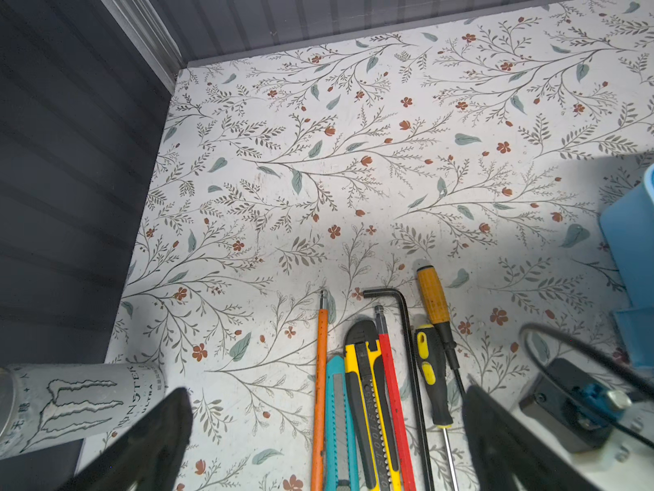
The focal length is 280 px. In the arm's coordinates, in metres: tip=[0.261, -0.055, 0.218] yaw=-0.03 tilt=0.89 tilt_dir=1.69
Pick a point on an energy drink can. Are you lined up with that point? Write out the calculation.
Energy drink can: pixel (39, 408)
Going straight down, the gripper lands at: (356, 386)
Gap right in the image ~ -0.214 m
Gap up in the image ~ -0.010 m
Image right, in the arm's axes = (cos(yaw), sin(yaw)) = (cos(-0.03), sin(-0.03)) = (1.000, -0.030)
Image up, in the arm's axes = (-sin(yaw), cos(yaw)) = (0.030, 1.000)
Move = gap right * image right + gap up * image up = -0.214 * (1.000, -0.030) + (-0.010) * (0.030, 1.000) = (-0.214, -0.004) m
Target = tip + move = (0.261, -0.055) + (-0.214, -0.004) = (0.047, -0.059) m
Length of the move = sqrt((-0.214)**2 + (-0.004)**2) = 0.214 m
Lined up (within 0.02 m)? 0.214 >= 0.02, so no
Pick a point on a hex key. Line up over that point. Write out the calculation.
Hex key: pixel (408, 340)
Going straight down, the gripper lands at: (356, 386)
Gap right in the image ~ 0.055 m
Gap up in the image ~ 0.040 m
Image right, in the arm's axes = (cos(yaw), sin(yaw)) = (cos(-0.03), sin(-0.03)) = (1.000, -0.030)
Image up, in the arm's axes = (-sin(yaw), cos(yaw)) = (0.030, 1.000)
Move = gap right * image right + gap up * image up = 0.055 * (1.000, -0.030) + 0.040 * (0.030, 1.000) = (0.056, 0.038) m
Target = tip + move = (0.261, -0.055) + (0.056, 0.038) = (0.317, -0.017) m
Length of the move = sqrt(0.056**2 + 0.038**2) = 0.068 m
Lined up to begin with (within 0.02 m)? 0.068 >= 0.02, so no
